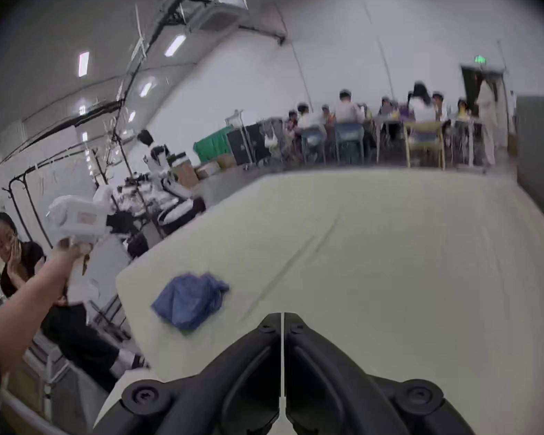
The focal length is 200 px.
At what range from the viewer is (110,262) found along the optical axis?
1598 mm

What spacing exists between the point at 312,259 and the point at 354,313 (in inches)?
8.96

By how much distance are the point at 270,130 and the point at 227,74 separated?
5.495 meters

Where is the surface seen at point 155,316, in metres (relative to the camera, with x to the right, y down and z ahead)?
(-0.395, 0.320, 0.529)

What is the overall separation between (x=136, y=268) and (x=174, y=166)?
6.903 metres

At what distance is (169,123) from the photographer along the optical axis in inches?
320.02

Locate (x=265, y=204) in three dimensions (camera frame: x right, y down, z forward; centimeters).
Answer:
(-3.7, -7.8, 114.0)

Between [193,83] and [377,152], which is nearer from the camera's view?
[377,152]

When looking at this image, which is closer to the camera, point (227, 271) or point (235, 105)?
point (227, 271)

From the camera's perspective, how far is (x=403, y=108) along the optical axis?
8.180ft

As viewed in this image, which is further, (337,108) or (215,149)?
(215,149)

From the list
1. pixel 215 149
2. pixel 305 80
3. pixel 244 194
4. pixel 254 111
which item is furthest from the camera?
pixel 215 149

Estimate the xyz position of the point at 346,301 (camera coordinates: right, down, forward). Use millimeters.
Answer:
(169, 190, 399)

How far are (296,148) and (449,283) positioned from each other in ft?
13.663

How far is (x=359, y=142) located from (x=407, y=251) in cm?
299.9

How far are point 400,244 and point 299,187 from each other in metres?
0.801

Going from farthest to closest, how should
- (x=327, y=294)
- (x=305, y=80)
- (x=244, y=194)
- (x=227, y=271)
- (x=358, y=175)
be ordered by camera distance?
(x=305, y=80), (x=244, y=194), (x=358, y=175), (x=227, y=271), (x=327, y=294)

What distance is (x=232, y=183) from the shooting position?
16.139 feet

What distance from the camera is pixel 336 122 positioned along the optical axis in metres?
2.860

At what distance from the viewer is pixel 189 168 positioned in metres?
6.837

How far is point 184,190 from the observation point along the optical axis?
2.692 metres

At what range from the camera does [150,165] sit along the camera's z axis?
2264 mm

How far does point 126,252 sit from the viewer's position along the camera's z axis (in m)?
1.837
